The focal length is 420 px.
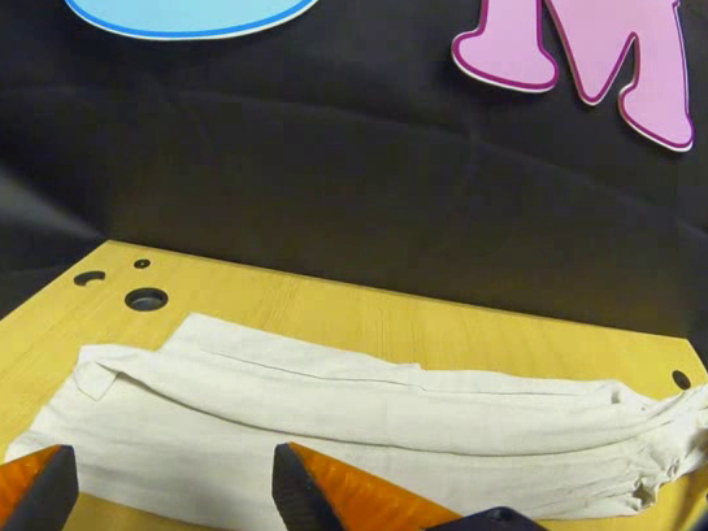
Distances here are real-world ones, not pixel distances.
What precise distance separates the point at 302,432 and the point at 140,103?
400 mm

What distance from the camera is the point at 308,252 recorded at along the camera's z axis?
1.707 ft

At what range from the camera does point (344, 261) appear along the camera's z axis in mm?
527

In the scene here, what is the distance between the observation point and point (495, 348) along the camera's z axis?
48.9 centimetres

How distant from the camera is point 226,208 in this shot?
474 mm

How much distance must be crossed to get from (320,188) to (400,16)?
226 mm

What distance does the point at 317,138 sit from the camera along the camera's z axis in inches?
15.83

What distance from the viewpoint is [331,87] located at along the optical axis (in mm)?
363

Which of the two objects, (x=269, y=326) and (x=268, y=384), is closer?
(x=268, y=384)

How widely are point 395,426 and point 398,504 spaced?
257 mm

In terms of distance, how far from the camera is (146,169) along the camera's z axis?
0.43 m

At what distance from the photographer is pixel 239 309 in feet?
1.52

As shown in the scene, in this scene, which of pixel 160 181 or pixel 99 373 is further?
pixel 160 181

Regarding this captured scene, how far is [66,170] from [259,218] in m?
0.26

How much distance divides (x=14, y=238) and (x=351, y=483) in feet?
2.00

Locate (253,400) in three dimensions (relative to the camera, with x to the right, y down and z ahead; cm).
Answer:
(-8.0, 13.4, 33.8)

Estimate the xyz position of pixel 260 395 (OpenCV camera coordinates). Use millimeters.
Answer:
(-76, 131, 346)

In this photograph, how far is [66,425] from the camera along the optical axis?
0.26m

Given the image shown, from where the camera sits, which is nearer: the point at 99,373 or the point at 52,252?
the point at 99,373

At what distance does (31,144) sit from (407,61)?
460 millimetres

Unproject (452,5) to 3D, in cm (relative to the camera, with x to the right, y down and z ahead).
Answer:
(12.1, -25.4, 30.5)
